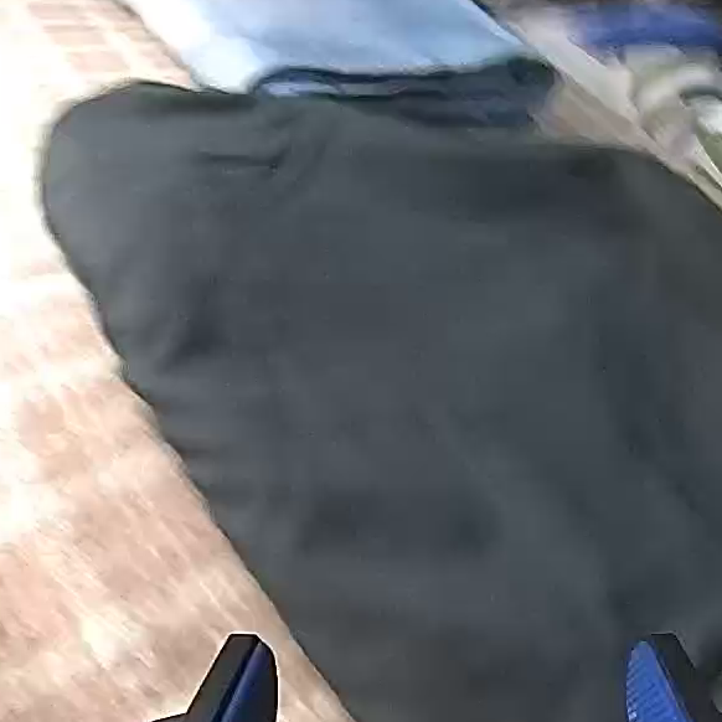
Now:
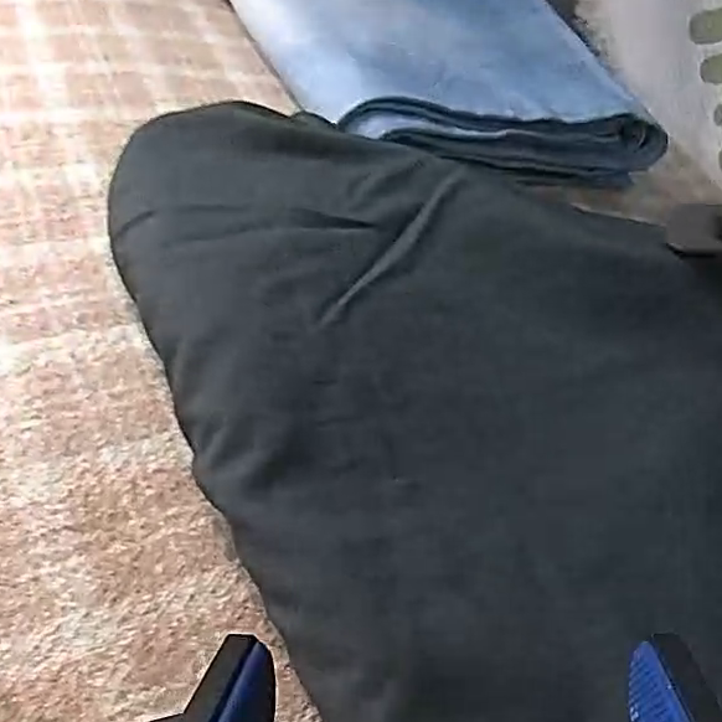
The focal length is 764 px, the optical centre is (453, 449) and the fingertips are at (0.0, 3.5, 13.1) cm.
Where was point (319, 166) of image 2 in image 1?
[216, 121]
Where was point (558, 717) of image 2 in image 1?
[465, 540]
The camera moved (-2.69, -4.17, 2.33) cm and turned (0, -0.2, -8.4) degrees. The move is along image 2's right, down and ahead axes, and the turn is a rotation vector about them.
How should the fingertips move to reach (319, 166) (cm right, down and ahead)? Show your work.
Same point in image 1: (216, 121)
Lens distortion: too large to triangulate
Depth ≈ 22.3 cm
Right of the camera ≈ -4.1 cm
Down from the camera ≈ -8.8 cm
From the fingertips = (right, down, depth) − fingertips = (-4.1, -8.8, 22.3) − (0.0, 3.5, 13.1) = (-4.1, -12.3, 9.2) cm
Would closing now pinch that exact spot? no
